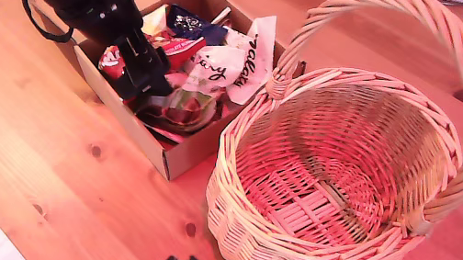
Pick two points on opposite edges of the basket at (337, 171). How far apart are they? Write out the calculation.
Physical size ≈ 17.3 cm
Edges: (266, 86), (446, 213)
Size in the image = √((446 - 266)² + (213 - 86)²) = 220 px
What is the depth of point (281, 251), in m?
0.312
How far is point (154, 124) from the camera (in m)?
0.490
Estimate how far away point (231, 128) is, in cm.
36.2
